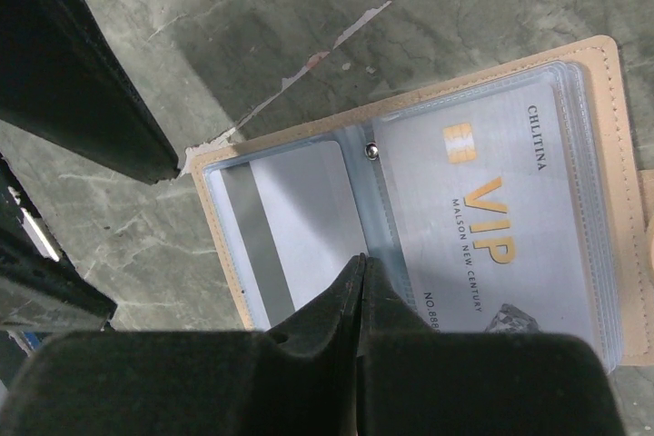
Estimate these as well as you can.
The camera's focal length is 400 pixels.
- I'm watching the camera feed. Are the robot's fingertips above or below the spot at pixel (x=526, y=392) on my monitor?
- above
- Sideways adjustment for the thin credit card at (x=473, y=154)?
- 1.3 inches right
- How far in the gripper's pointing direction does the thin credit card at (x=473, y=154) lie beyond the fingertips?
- 0.3 inches
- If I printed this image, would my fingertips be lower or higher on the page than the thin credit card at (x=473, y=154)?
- lower
